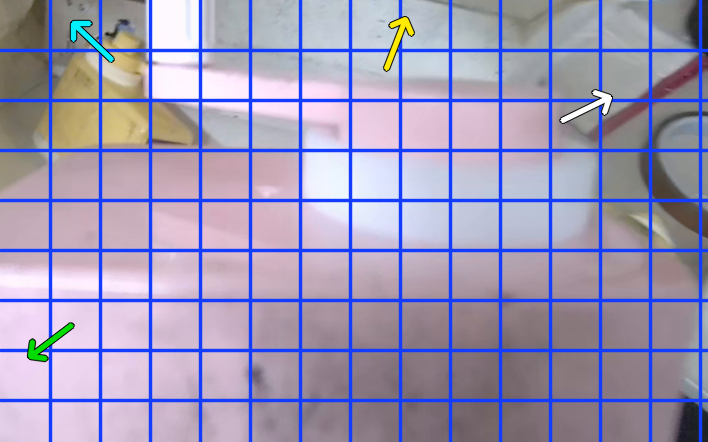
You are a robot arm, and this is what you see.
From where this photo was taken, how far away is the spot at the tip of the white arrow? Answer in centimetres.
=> Maybe 41.7 centimeters.
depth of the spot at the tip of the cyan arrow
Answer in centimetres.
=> Roughly 32.3 centimeters from the viewpoint.
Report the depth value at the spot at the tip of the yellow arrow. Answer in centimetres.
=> 34.4 centimeters.
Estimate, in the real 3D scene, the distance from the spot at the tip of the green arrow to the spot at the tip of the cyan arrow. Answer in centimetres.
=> My estimate is 34.6 centimeters.
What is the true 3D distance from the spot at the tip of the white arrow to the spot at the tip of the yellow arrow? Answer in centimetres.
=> Around 17.0 centimeters.
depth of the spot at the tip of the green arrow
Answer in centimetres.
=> Close to 4.3 centimeters.
